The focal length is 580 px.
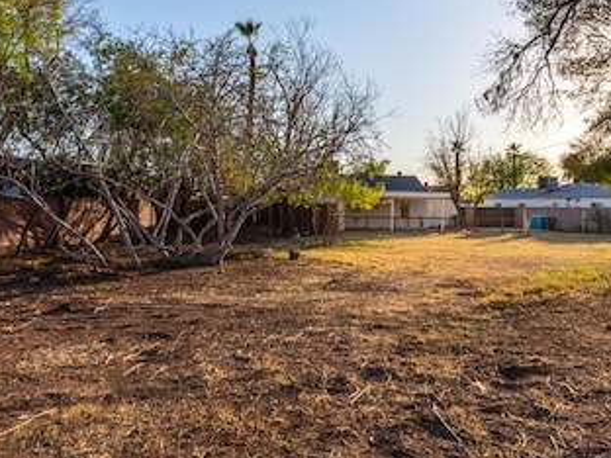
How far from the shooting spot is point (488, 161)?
3787 cm

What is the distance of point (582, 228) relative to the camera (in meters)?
28.0

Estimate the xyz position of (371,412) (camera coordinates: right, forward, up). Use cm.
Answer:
(43, 373, -115)

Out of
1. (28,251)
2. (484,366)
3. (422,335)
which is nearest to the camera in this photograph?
(484,366)

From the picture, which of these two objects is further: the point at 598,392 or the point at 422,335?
the point at 422,335

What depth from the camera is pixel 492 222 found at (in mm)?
31981

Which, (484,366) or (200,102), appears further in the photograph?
(200,102)

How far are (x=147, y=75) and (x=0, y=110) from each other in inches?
110

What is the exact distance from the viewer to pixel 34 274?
35.5 ft

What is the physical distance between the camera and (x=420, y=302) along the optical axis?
7.84 meters

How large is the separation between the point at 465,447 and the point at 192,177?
382 inches

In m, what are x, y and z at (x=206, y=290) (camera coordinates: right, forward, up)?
(-1.47, 9.11, -0.92)

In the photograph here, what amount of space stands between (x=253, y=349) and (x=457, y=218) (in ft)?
101

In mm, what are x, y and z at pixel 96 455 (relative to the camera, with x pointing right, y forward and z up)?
(-1047, 3166, -1143)

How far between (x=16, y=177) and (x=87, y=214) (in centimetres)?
568

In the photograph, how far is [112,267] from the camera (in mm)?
11637

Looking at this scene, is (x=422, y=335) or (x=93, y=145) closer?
(x=422, y=335)

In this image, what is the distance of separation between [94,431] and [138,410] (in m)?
0.40

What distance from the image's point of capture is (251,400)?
4.01 m

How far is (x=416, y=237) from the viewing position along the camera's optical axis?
79.5ft

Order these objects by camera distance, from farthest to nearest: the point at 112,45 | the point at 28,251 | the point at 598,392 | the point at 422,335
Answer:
the point at 28,251 > the point at 112,45 > the point at 422,335 > the point at 598,392

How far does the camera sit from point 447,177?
37.5m

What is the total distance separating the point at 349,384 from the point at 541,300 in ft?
14.8
